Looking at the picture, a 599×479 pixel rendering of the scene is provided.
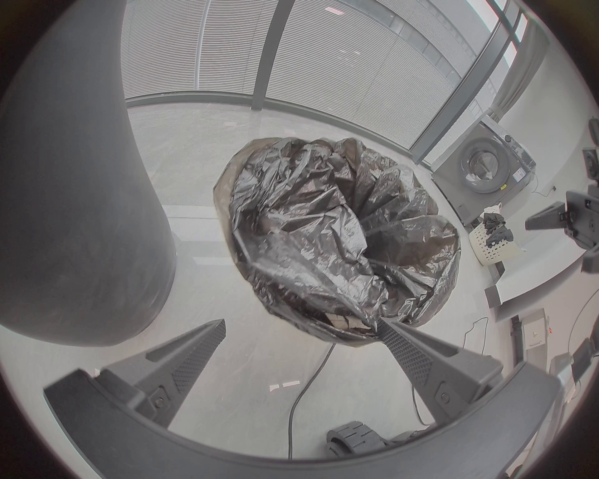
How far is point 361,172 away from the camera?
0.587 ft

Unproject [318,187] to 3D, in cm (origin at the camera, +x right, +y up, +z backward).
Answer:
(1.7, 4.8, -14.3)

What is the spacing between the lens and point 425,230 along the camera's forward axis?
128 millimetres

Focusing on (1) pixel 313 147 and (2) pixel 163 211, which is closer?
(1) pixel 313 147

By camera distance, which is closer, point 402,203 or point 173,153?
point 402,203

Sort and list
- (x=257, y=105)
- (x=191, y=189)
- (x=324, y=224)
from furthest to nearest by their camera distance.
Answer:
1. (x=257, y=105)
2. (x=191, y=189)
3. (x=324, y=224)

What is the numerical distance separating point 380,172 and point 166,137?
79.3 centimetres

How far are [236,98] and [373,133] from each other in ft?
3.50

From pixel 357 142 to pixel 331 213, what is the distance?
121mm

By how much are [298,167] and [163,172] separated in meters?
0.52

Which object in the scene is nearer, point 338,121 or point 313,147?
point 313,147

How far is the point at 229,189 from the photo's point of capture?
0.397ft

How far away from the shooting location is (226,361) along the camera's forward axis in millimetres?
235

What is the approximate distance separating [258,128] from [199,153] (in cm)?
33.7

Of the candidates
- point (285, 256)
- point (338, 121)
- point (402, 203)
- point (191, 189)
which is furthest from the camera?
point (338, 121)

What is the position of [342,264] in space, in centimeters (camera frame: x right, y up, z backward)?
(3.1, -1.8, -11.5)

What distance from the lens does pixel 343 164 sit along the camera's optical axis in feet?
0.58

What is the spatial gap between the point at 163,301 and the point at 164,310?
0.091 feet

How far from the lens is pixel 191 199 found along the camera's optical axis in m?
0.38

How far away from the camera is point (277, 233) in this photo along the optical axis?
0.365 ft

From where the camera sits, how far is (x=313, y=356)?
0.936 feet

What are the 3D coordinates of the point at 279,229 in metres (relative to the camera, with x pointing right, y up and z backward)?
(-0.014, 0.008, -0.114)

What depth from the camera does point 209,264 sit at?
315 mm
